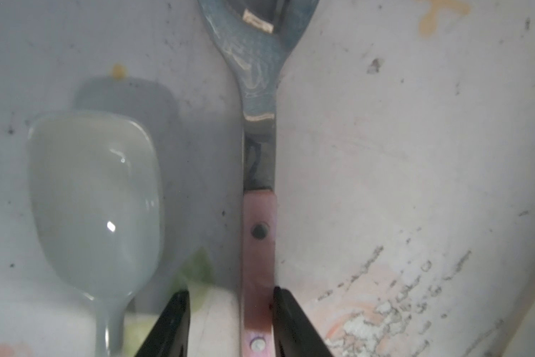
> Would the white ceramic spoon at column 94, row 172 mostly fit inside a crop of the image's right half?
No
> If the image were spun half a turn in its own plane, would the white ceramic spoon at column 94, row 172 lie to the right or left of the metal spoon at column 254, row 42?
Right
